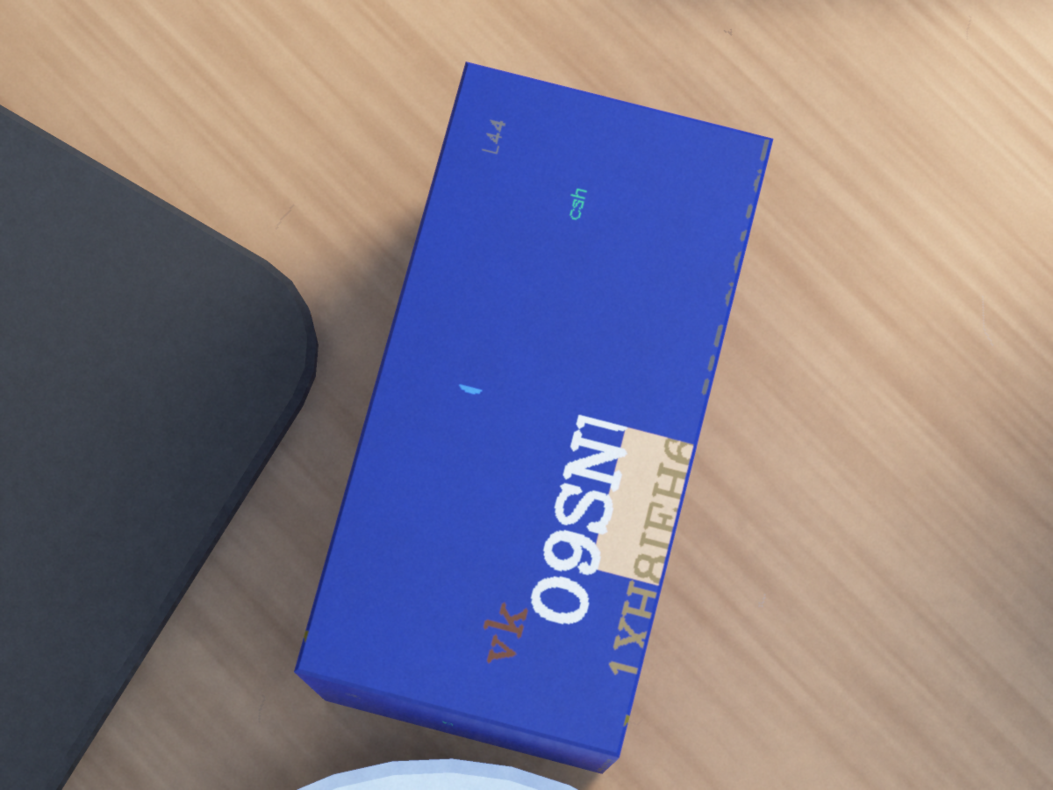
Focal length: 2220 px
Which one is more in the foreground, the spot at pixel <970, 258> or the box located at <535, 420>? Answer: The box located at <535, 420>.
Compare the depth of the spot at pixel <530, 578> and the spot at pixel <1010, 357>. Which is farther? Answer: The spot at pixel <1010, 357>.
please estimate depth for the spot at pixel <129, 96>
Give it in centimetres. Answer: Around 55.7 cm.
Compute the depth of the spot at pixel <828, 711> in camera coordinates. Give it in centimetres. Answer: Around 52.7 cm.
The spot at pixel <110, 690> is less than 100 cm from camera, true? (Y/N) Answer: Y.
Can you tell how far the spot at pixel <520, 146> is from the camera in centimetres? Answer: Around 47.0 cm.
